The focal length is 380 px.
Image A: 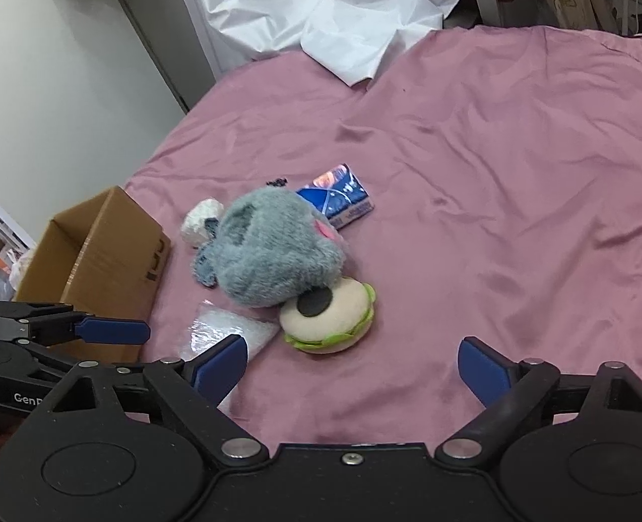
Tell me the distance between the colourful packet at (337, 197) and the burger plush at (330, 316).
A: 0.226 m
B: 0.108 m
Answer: B
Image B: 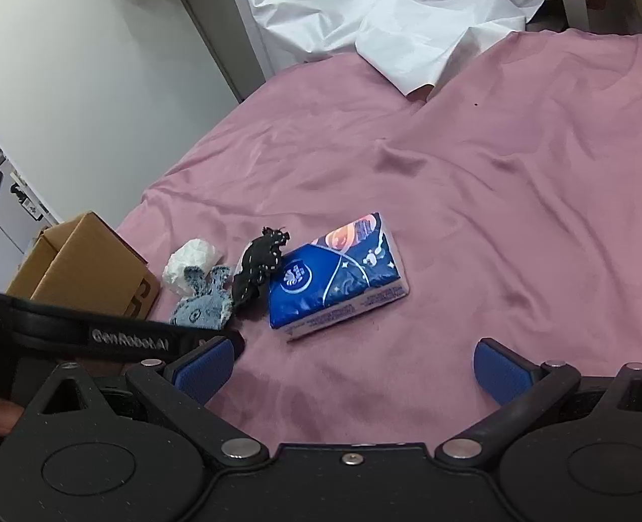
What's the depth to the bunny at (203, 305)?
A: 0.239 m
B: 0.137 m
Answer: A
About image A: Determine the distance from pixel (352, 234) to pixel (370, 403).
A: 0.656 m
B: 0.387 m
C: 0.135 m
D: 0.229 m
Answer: C
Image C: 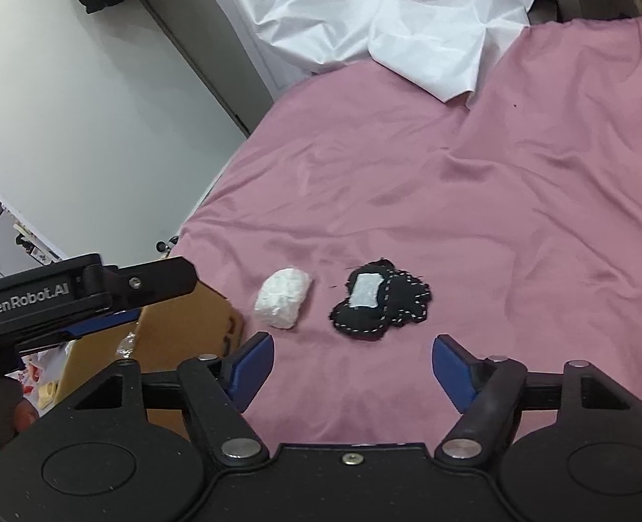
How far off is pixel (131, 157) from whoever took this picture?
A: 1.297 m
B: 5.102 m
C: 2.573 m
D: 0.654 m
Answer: A
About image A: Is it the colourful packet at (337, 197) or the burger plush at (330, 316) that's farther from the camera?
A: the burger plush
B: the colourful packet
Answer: B
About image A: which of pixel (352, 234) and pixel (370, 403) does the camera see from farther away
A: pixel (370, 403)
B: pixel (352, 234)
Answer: B
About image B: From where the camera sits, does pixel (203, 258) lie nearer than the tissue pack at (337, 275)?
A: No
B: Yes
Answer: A
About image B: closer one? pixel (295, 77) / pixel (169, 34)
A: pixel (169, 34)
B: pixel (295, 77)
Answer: B
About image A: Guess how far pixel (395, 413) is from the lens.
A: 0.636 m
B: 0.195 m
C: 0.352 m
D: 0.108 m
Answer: B
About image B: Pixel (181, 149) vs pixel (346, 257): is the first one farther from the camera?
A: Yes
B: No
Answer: A
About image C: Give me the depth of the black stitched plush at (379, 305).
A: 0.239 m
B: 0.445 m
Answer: A
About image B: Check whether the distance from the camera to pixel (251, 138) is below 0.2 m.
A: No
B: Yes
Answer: A
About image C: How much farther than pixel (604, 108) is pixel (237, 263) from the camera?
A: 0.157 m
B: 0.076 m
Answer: A
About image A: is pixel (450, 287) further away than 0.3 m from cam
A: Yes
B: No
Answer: B
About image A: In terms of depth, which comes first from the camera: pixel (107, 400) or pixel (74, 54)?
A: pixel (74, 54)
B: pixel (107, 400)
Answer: B
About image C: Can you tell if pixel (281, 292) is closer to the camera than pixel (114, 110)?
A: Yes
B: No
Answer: A
